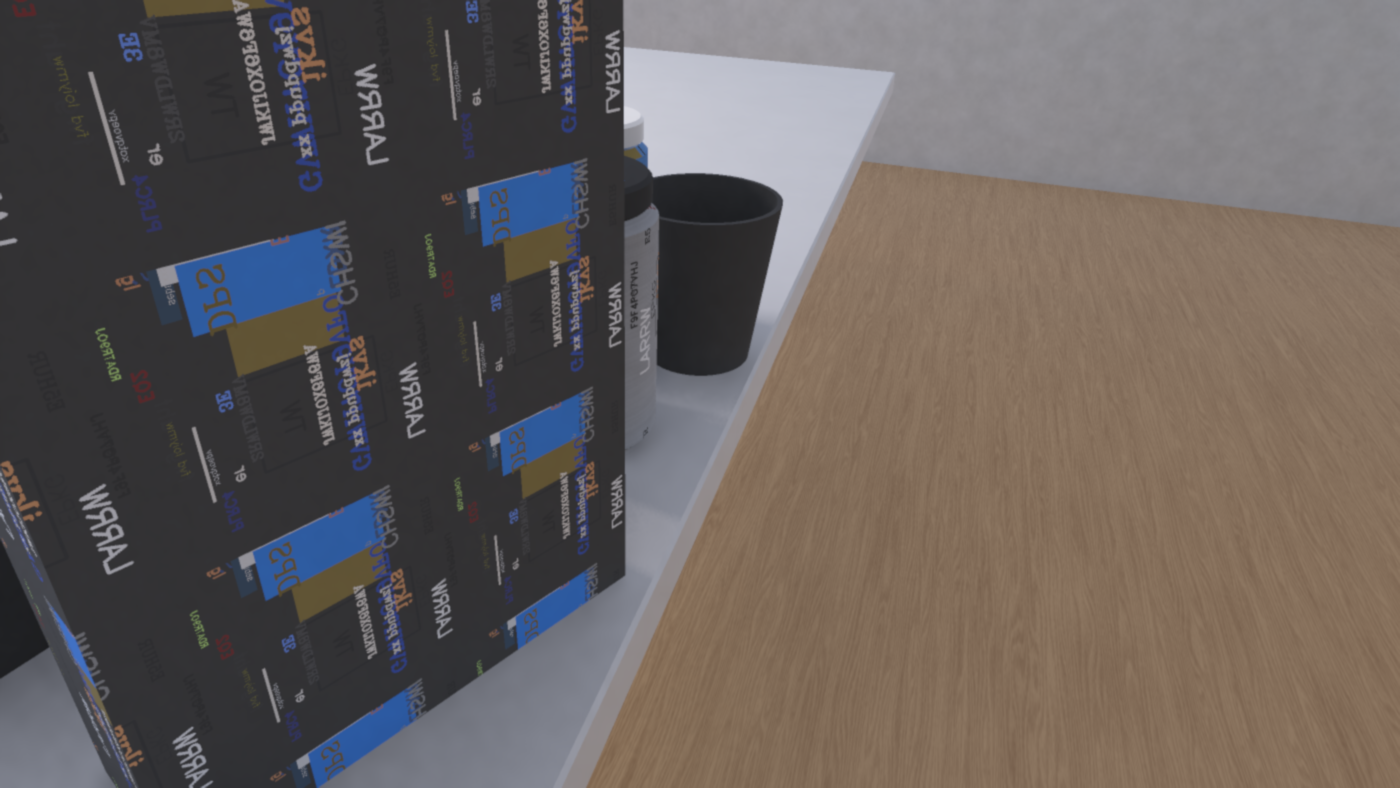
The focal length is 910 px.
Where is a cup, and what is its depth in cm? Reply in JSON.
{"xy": [711, 268], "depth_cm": 48.8}
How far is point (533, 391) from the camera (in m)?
0.30
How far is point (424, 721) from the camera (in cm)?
31.6
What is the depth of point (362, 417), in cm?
25.3
